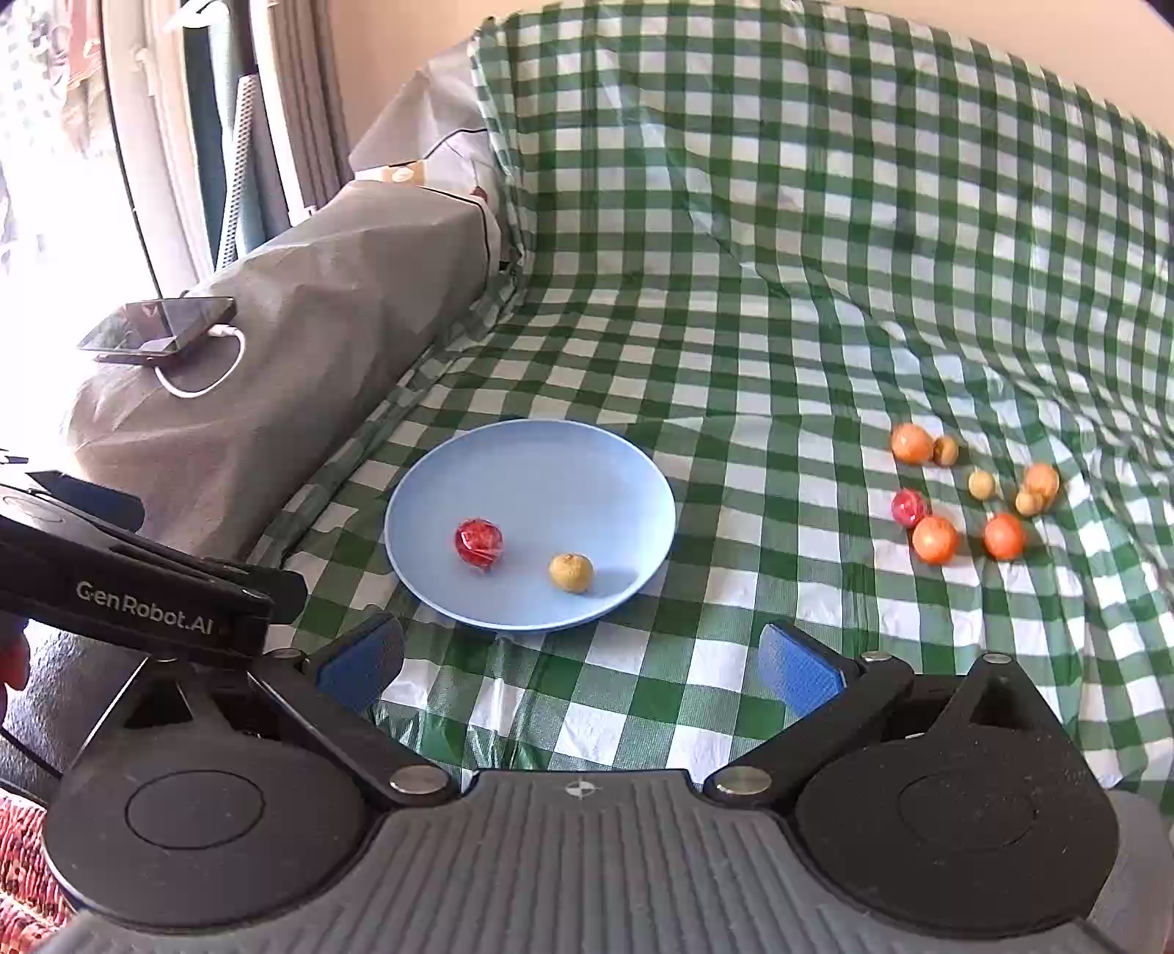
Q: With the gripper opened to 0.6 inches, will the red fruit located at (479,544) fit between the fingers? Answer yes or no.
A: No
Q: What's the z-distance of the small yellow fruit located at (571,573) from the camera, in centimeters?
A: 33.0
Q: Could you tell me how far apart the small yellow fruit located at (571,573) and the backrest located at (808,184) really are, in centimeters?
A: 56.3
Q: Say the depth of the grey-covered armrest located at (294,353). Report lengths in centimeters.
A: 36.7
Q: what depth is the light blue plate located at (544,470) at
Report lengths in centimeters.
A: 42.3
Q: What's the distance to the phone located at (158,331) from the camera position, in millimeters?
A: 301
